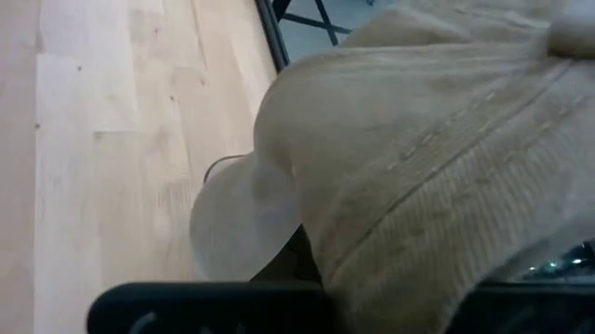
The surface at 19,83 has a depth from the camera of 31.1 cm.
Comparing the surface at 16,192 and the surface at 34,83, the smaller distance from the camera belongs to the surface at 16,192.
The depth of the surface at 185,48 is 43.1 cm.
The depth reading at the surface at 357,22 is 253.9 cm.
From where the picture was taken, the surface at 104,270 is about 28.1 cm away.
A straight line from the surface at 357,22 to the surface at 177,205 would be 262.7 cm long.
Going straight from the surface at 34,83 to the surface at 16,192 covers 12.4 cm.
